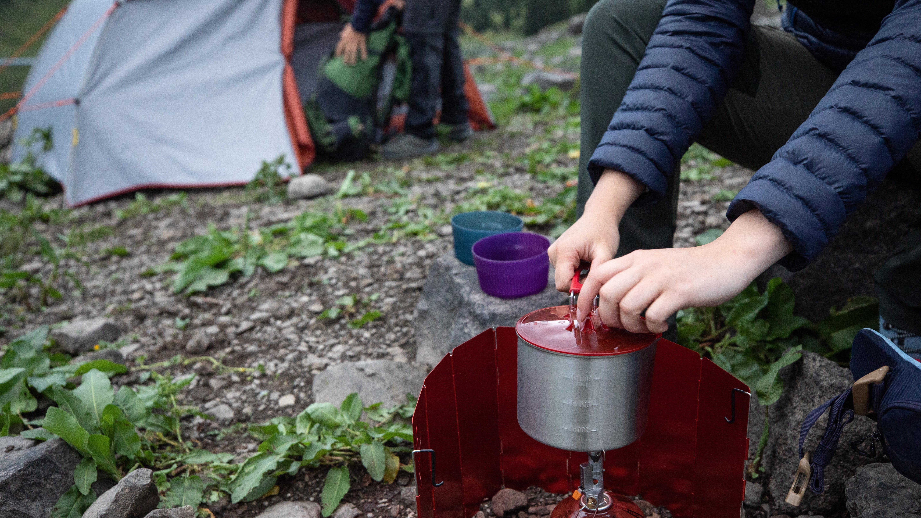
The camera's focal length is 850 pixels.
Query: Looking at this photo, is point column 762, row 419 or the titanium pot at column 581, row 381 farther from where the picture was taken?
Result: point column 762, row 419
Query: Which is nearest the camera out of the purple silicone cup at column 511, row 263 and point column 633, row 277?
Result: point column 633, row 277
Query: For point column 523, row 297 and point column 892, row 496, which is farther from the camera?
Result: point column 523, row 297
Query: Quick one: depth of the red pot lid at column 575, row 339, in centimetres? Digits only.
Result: 83.1
